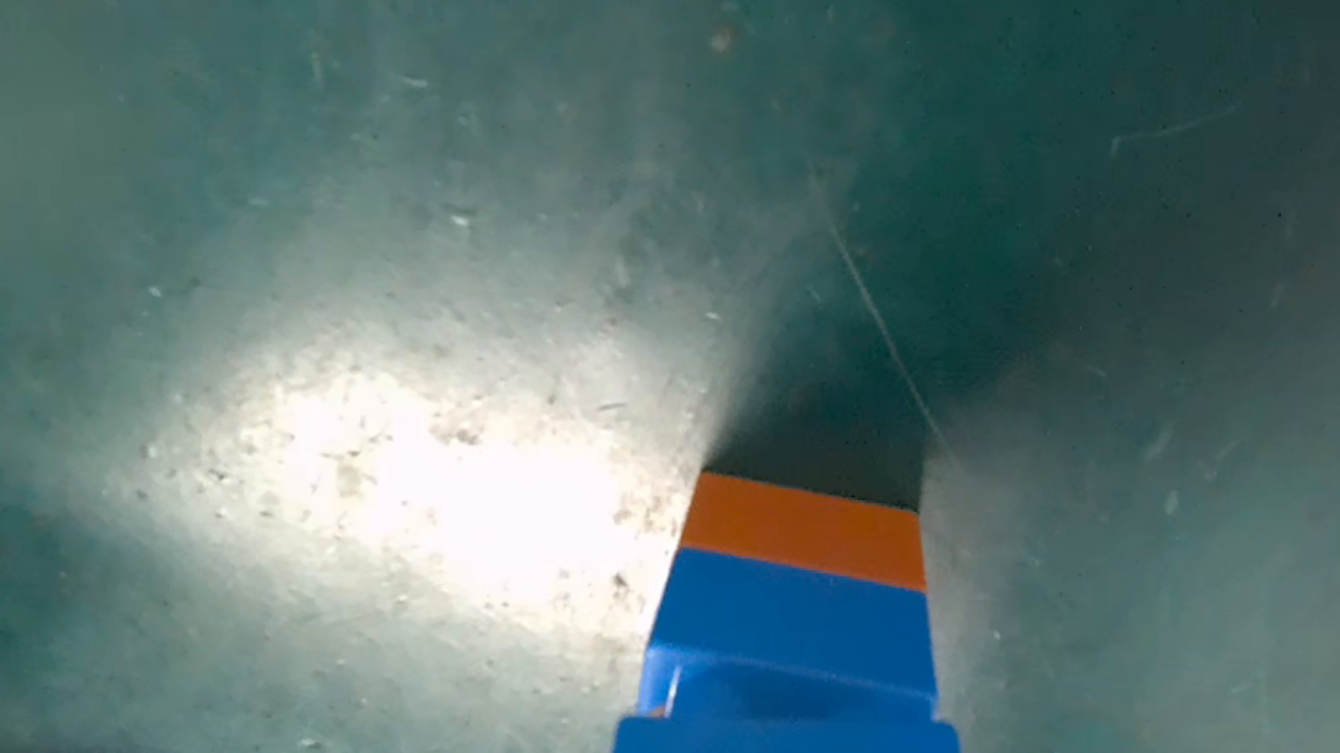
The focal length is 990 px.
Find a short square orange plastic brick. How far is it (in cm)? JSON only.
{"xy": [805, 534], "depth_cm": 13.2}
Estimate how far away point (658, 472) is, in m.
0.14
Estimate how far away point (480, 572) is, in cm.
15.3
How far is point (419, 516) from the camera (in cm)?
15.1
